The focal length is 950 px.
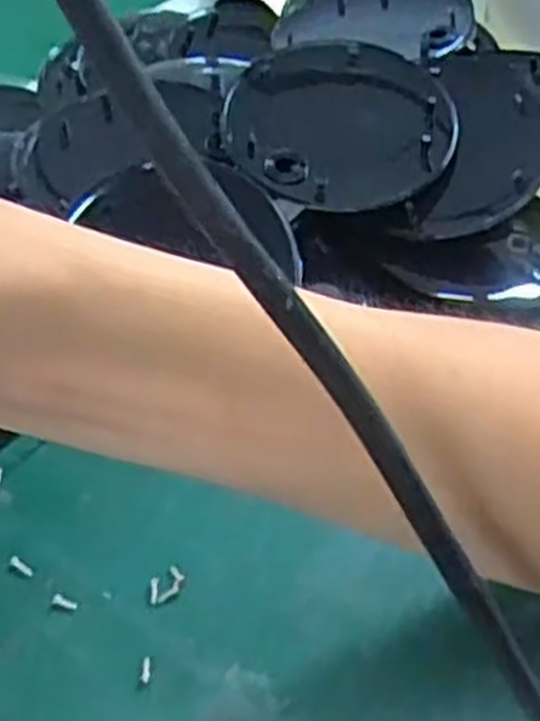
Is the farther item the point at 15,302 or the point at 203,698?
the point at 203,698

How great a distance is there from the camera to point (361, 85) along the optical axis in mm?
428

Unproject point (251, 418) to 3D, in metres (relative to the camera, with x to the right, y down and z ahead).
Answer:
(-0.004, 0.012, 0.212)

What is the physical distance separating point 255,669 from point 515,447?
0.130m

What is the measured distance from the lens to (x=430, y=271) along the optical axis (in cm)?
40.7

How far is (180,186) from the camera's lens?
0.546 feet

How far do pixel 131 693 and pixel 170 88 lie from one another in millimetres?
260

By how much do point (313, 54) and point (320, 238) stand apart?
103mm

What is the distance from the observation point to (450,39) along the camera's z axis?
0.460 m

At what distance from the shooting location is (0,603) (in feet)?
1.107

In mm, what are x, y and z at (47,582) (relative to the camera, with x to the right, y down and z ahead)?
(-75, 74, 341)

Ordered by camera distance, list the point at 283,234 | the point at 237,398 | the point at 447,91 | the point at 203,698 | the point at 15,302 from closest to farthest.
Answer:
1. the point at 15,302
2. the point at 237,398
3. the point at 203,698
4. the point at 283,234
5. the point at 447,91

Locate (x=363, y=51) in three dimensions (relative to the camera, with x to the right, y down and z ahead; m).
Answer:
(0.045, -0.148, 0.443)

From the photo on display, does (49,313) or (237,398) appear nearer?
(49,313)

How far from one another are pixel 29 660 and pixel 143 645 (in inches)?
1.42

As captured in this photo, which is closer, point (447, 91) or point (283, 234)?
point (283, 234)

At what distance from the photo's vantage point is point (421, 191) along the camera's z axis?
398mm

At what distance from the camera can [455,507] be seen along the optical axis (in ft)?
0.777

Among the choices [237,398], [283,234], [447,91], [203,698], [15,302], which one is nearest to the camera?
[15,302]

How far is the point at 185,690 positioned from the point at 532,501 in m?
0.134

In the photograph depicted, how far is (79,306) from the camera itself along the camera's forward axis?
0.182 metres

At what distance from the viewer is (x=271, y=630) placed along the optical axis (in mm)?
328

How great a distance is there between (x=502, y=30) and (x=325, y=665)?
15.17 inches
